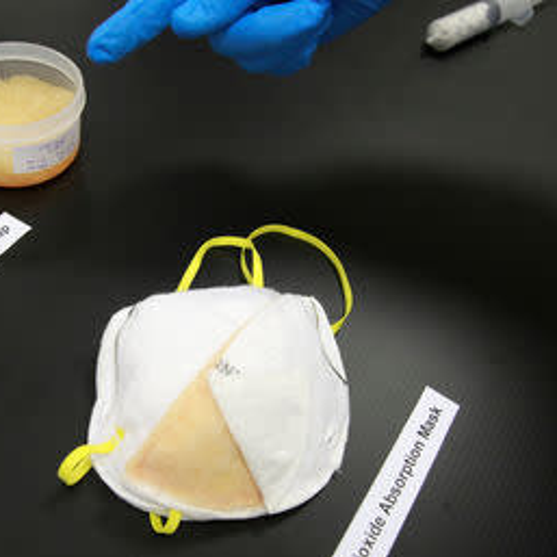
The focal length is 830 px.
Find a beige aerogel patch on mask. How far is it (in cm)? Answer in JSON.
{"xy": [196, 454], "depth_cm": 37.9}
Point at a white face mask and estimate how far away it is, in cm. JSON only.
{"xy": [219, 397], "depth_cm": 37.6}
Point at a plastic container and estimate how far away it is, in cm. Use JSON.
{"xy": [11, 141], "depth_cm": 45.4}
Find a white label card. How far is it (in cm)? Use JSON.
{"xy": [373, 529], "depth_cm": 39.7}
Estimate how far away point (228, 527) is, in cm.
39.1
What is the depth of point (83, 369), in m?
0.429
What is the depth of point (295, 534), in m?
0.393
